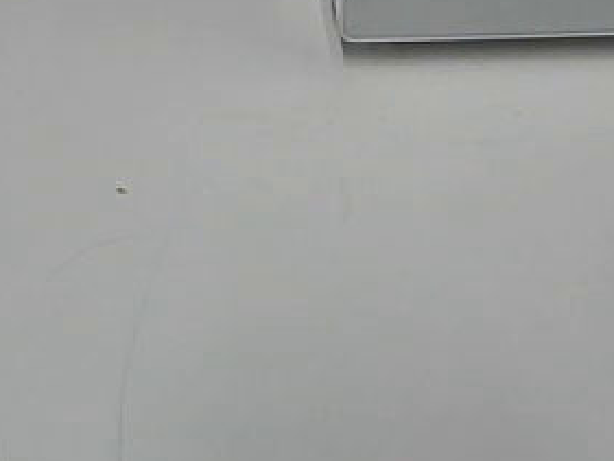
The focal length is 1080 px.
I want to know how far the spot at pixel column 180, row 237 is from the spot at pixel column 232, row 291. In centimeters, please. 3.9 cm
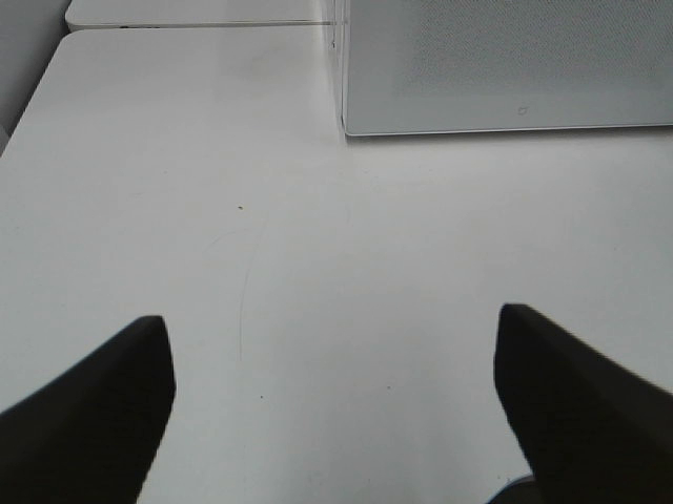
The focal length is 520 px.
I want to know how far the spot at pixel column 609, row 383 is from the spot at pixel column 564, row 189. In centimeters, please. 46.0 cm
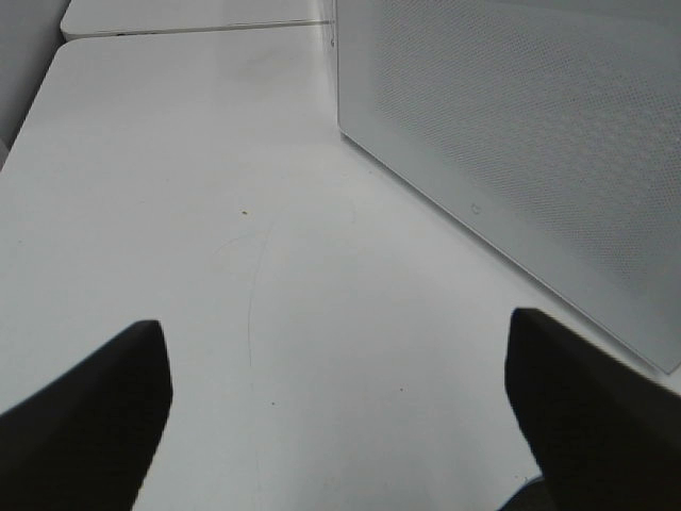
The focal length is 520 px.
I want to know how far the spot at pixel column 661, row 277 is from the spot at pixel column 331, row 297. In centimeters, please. 23.1 cm
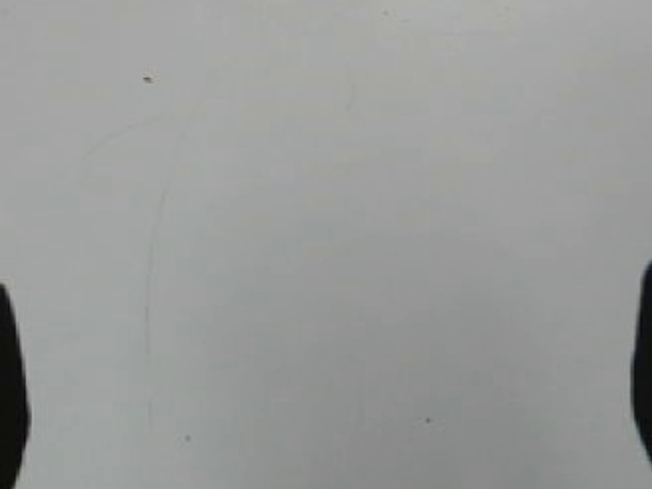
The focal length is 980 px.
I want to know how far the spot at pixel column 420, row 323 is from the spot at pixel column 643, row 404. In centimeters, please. 29.0 cm
